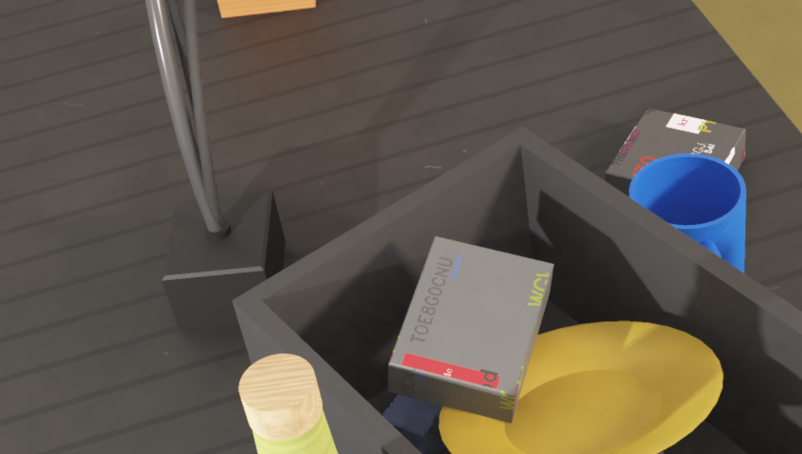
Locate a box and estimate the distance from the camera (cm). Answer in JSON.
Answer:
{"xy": [471, 329], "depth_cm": 74.4}

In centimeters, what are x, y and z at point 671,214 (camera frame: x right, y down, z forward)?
(16.6, -0.8, 89.8)

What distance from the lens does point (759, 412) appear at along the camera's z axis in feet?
2.506

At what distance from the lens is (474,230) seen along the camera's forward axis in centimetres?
84.4

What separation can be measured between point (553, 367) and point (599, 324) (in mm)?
36

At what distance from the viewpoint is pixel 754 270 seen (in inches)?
35.46

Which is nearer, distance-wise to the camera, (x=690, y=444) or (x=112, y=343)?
(x=690, y=444)

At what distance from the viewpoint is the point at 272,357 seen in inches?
22.78

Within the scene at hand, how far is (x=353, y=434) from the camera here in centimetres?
71.0

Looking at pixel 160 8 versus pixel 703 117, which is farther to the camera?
pixel 703 117

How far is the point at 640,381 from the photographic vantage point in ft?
2.443

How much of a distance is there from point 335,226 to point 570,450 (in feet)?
1.068

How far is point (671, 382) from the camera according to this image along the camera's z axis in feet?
2.392

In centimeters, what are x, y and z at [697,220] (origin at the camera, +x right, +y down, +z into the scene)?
(18.2, -0.4, 89.9)

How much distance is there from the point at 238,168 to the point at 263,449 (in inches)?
19.22

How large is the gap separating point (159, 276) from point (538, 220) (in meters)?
0.268

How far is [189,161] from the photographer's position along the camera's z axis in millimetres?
879

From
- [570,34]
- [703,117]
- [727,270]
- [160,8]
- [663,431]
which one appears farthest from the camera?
[570,34]
